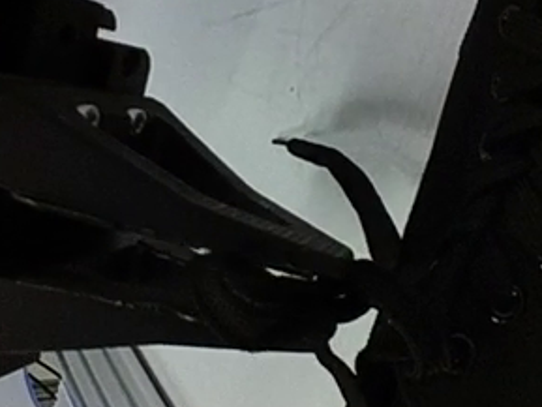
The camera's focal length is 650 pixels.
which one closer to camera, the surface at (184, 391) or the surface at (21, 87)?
The surface at (21, 87) is closest.
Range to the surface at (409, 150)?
Somewhere near 23.1 cm.
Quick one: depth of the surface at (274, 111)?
Somewhere near 29.3 cm.
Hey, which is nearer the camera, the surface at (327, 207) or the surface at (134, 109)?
The surface at (134, 109) is nearer.
